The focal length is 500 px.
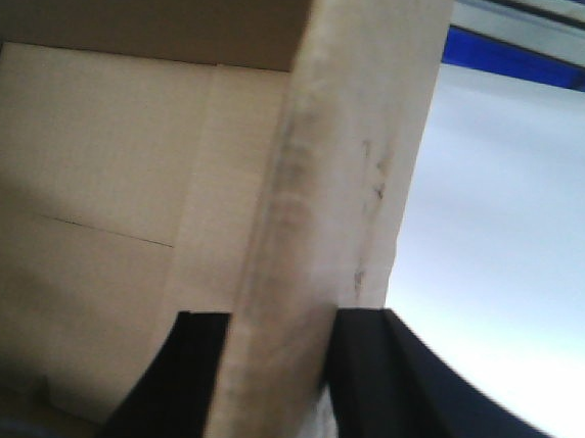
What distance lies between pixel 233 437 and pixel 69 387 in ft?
1.127

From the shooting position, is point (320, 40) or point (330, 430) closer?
point (320, 40)

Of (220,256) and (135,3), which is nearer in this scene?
(135,3)

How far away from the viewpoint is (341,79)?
8.0 centimetres

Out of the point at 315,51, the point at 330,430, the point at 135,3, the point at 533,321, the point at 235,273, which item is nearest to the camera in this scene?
the point at 315,51

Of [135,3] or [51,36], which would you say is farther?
[51,36]

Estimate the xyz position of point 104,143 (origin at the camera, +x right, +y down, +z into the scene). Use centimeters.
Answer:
(-14.1, -5.7, 37.3)

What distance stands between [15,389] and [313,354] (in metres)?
0.366

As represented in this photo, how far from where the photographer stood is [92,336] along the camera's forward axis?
363mm

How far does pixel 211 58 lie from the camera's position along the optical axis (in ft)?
1.124

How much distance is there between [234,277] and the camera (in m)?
0.341

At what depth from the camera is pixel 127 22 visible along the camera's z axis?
309mm

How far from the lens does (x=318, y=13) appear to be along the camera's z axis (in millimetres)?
77

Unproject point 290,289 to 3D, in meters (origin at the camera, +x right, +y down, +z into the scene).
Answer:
(0.000, 0.011, 0.075)

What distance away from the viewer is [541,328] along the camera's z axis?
478 millimetres

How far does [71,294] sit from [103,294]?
0.028 metres

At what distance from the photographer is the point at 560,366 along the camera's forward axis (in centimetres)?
45.5

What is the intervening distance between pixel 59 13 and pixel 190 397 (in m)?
0.313

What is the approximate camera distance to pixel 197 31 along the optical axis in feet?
0.971

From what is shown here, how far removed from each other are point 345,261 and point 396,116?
0.056 m

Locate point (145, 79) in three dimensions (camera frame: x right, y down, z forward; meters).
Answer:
(-0.109, -0.105, 0.369)

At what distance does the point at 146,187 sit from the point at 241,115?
88 mm

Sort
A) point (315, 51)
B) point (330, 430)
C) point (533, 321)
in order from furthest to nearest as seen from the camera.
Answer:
point (533, 321) > point (330, 430) > point (315, 51)
